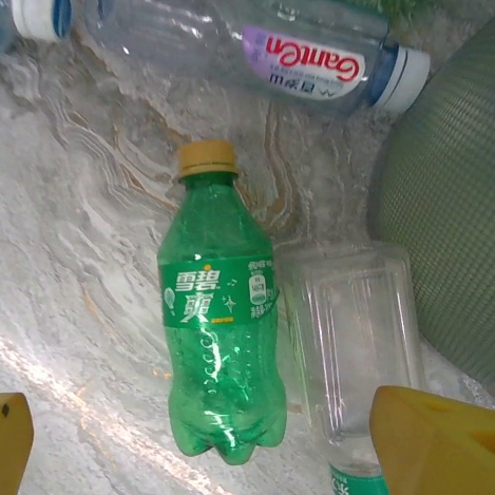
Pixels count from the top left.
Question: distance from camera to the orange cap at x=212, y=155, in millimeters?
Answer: Looks like 210 millimeters.

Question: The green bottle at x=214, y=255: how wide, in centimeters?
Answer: The green bottle at x=214, y=255: about 5.7 centimeters.

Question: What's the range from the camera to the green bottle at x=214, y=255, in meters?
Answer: Maybe 0.193 meters.

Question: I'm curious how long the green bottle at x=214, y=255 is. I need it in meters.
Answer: My estimate is 0.157 meters.

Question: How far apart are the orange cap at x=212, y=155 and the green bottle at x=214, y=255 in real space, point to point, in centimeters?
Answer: It comes to 5.4 centimeters.

